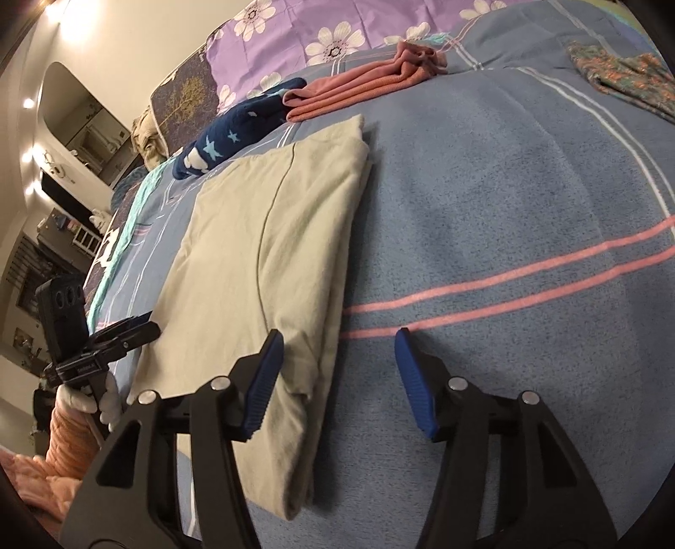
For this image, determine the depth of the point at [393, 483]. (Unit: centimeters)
8.4 cm
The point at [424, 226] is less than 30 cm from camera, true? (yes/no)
yes
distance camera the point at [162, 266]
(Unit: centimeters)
31.5 cm
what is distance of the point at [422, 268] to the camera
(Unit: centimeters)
12.4 cm
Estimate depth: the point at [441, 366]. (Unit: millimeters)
85 mm
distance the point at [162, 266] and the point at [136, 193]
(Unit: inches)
31.0 in
